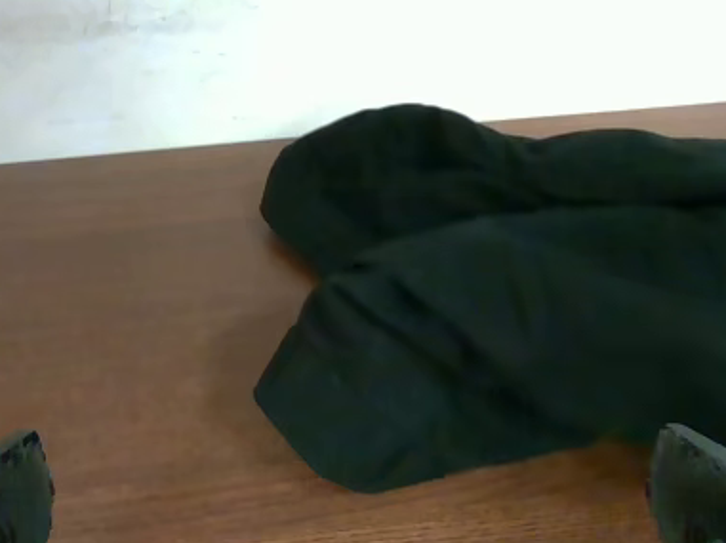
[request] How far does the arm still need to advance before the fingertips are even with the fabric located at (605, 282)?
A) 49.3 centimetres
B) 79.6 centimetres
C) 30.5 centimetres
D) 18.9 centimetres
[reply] D)
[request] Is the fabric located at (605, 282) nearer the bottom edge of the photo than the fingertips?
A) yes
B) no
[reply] B)
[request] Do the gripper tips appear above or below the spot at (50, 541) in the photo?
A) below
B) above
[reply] B)
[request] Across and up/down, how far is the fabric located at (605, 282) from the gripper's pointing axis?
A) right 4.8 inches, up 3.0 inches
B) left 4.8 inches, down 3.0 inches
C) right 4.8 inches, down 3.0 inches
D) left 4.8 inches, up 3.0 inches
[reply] C)
